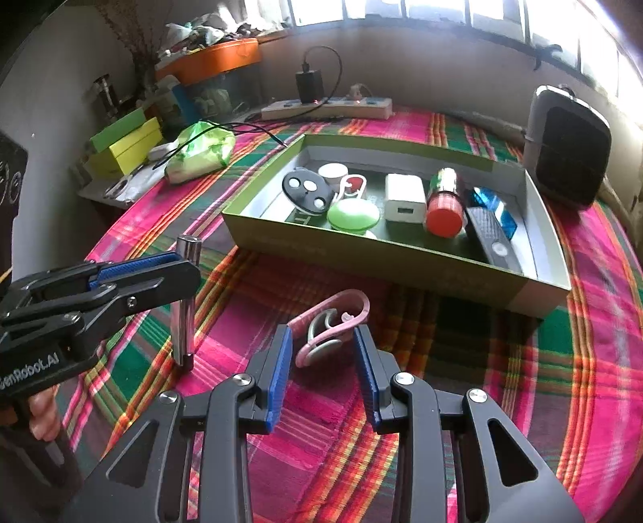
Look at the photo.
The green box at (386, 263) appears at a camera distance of 13.9 centimeters.
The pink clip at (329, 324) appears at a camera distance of 13.2 centimeters.
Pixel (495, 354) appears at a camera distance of 11.0 centimeters.
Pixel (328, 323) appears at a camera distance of 13.0 centimeters.
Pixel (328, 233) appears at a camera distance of 13.9 centimeters.
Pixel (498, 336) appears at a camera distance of 11.6 centimeters.
